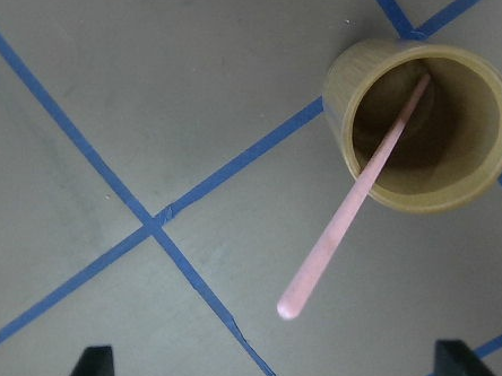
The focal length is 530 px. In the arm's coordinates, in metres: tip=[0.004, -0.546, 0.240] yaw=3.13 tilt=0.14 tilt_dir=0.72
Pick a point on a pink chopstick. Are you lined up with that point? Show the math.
Pink chopstick: pixel (299, 291)
Going straight down, the gripper lands at: (273, 305)
Offset right in the image ≈ 0.010 m
Offset up in the image ≈ 0.004 m
Image right, in the arm's axes = (cos(yaw), sin(yaw)) = (cos(3.13), sin(3.13)) = (-1.000, 0.012)
Image up, in the arm's axes = (-sin(yaw), cos(yaw)) = (-0.012, -1.000)
Move = offset right * image right + offset up * image up = 0.010 * (-1.000, 0.012) + 0.004 * (-0.012, -1.000) = (-0.010, -0.004) m
Target = tip + move = (0.004, -0.546) + (-0.010, -0.004) = (-0.006, -0.550) m
Length of the move = sqrt((-0.010)^2 + (-0.004)^2) = 0.011 m
Lined up (within 0.02 m)? 0.011 < 0.02, so yes
